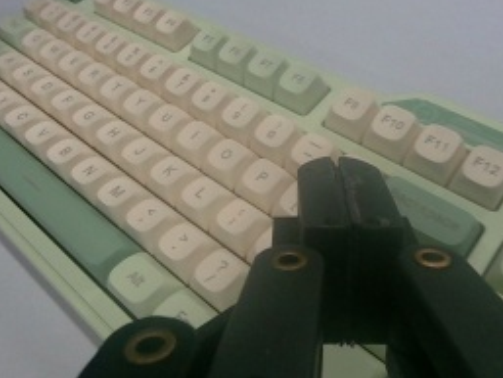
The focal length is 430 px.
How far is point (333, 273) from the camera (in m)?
0.079
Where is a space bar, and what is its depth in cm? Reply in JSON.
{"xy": [92, 241], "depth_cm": 15.6}
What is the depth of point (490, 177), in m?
0.144
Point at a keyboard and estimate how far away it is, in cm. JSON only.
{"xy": [122, 128], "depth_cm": 18.6}
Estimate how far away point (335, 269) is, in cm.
7.9
